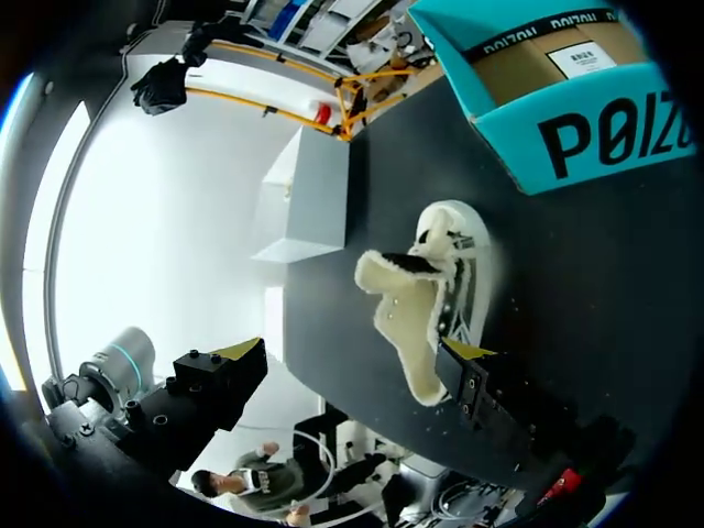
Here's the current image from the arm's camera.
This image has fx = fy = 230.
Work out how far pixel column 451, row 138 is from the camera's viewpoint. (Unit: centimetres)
30.8 cm
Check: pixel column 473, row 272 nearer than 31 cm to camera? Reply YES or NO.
YES
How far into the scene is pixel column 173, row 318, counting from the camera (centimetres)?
119.1 cm
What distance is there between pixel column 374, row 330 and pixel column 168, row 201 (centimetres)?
163.5 cm
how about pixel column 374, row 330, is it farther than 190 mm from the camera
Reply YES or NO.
YES
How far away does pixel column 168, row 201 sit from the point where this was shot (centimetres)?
120.7 cm
